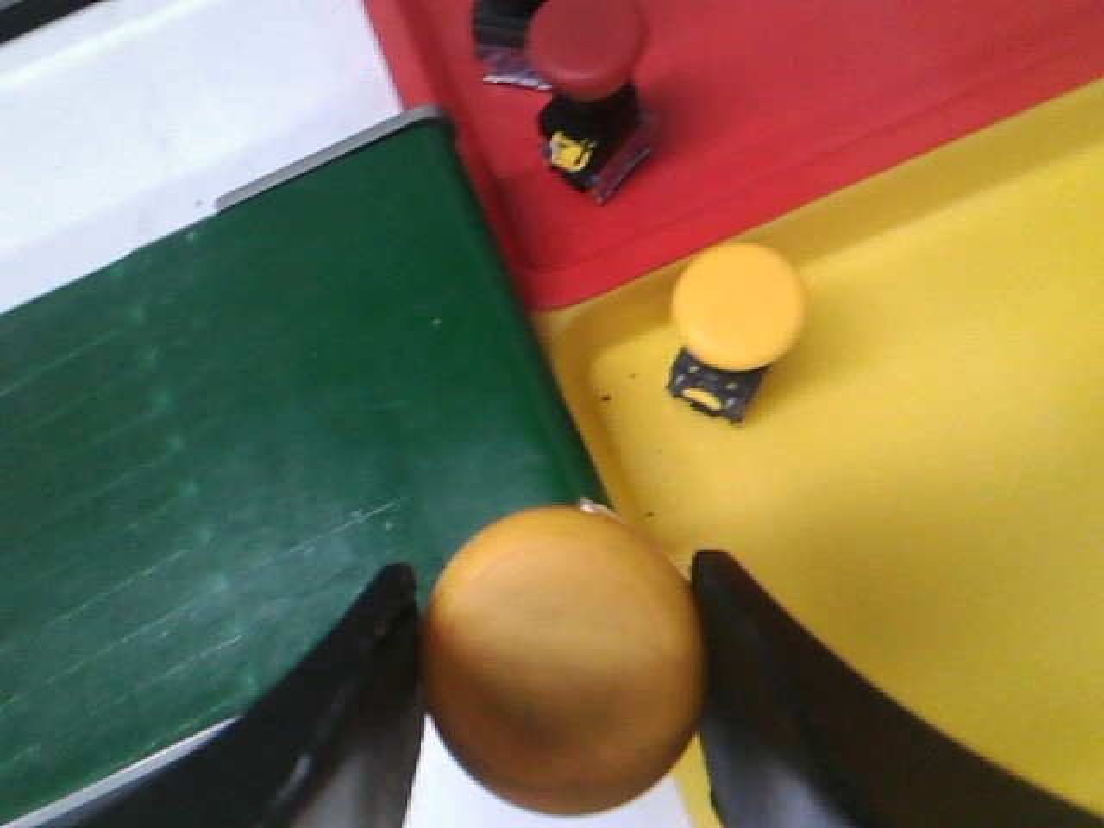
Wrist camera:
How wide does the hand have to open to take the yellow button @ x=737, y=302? 3.8 cm
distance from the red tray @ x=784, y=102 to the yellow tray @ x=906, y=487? 15.9 cm
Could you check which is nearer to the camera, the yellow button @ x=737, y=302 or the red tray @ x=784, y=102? the yellow button
